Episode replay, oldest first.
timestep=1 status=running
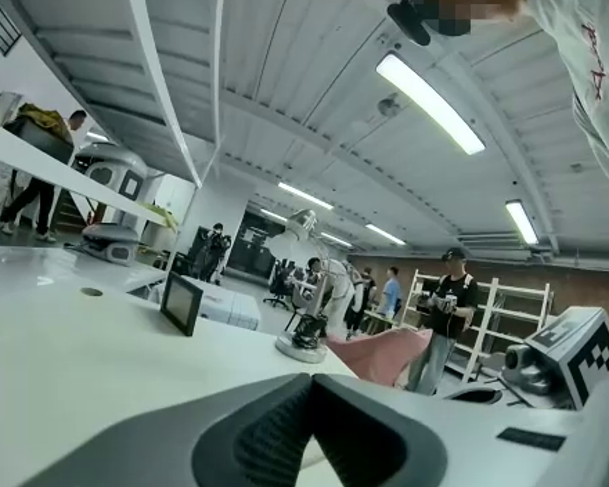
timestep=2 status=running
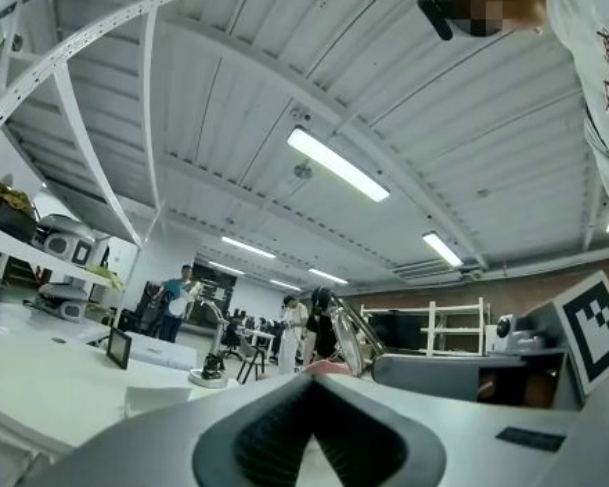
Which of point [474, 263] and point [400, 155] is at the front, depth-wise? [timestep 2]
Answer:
Between point [400, 155] and point [474, 263], the nearer to the camera turns out to be point [400, 155].
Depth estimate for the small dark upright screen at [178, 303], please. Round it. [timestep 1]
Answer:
The image puts the small dark upright screen at [178, 303] at a depth of 0.4 m.
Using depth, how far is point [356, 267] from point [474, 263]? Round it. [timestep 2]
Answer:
Between point [356, 267] and point [474, 263], the distance is 2.7 m.
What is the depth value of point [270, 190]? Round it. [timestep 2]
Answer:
From where the picture was taken, point [270, 190] is about 3.1 m away.
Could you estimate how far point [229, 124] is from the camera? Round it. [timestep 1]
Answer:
From the lens, point [229, 124] is about 3.2 m away.
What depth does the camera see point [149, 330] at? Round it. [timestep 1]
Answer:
In camera coordinates, point [149, 330] has a depth of 0.4 m.
